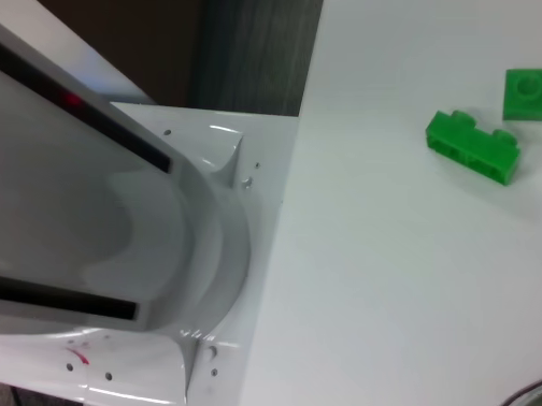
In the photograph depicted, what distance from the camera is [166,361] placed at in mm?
853

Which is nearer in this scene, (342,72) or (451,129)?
(451,129)

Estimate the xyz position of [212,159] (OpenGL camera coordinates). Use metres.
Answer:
(-0.081, 0.060, -0.906)

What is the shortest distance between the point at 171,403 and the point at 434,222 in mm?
686

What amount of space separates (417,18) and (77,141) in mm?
401

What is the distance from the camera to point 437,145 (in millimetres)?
234

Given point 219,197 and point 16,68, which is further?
point 219,197

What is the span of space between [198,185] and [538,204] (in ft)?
1.941

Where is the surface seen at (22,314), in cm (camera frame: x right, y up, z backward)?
(-20.2, -9.0, -54.7)

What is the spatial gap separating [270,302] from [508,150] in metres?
0.103

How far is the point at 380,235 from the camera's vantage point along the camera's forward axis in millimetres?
240

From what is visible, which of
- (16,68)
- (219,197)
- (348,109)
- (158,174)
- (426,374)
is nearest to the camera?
(426,374)

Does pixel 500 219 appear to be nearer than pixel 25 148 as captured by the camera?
Yes

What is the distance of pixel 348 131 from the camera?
254mm

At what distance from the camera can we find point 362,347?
0.764 feet

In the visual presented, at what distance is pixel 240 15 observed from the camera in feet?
4.143

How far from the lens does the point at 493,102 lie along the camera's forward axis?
238 mm

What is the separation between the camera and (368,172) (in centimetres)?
24.7

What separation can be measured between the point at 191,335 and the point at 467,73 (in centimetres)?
67.1

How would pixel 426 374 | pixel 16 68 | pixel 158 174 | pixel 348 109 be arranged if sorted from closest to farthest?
pixel 426 374 → pixel 348 109 → pixel 16 68 → pixel 158 174

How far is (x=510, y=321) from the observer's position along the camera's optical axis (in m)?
0.219

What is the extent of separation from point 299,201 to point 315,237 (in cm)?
1.6

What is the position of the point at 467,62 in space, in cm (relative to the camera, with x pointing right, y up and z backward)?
(7.5, 5.4, -24.5)
